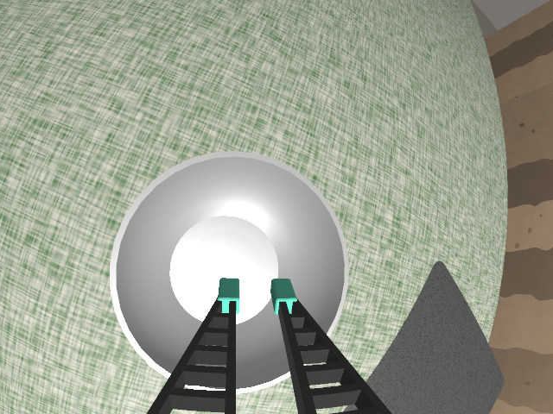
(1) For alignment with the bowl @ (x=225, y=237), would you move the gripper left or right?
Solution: That's left.
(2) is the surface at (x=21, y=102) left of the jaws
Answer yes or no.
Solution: yes
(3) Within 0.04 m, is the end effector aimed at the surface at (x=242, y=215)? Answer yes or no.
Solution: yes
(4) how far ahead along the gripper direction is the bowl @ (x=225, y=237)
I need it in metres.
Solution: 0.045 m ahead.
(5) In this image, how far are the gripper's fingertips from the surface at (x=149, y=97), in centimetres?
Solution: Close to 13.2 cm.
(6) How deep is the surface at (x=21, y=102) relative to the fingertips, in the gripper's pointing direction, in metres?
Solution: 0.044 m or so.
